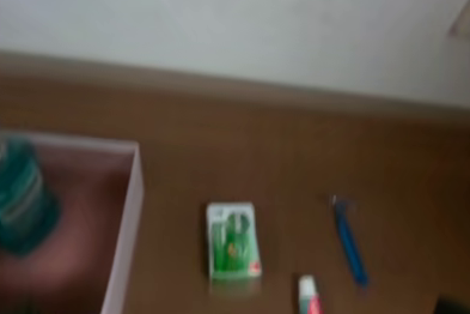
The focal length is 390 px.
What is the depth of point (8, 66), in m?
0.589
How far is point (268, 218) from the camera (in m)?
0.494
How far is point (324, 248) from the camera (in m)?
0.480
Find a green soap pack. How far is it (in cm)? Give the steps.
Location: (232, 236)
Edge pixels: (232, 202), (235, 280)
Size in pixels = sqrt((235 - 232)^2 + (280 - 202)^2) = 78 px
Physical size: about 9.3 cm
Depth = focal length * physical size / size in pixels = 390 * 9.3 / 78 = 46.5 cm
